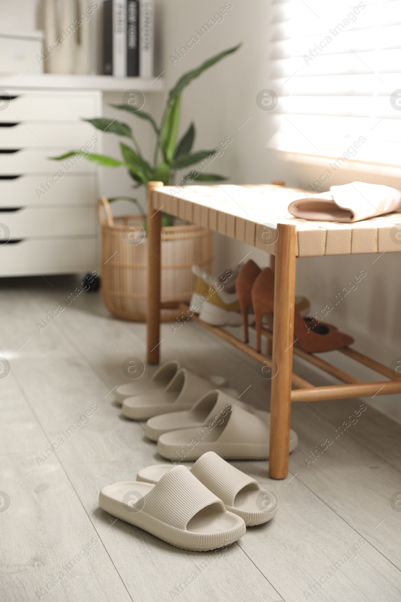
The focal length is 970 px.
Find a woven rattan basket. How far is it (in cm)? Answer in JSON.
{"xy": [136, 263], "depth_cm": 260.3}
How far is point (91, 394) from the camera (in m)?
2.07
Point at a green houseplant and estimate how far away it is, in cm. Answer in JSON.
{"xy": [164, 141], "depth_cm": 258.6}
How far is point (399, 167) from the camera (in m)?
1.89
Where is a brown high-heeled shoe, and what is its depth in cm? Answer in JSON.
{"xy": [302, 327], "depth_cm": 191.7}
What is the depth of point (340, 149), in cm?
207.6
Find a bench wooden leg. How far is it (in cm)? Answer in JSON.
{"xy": [283, 348], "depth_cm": 167.4}
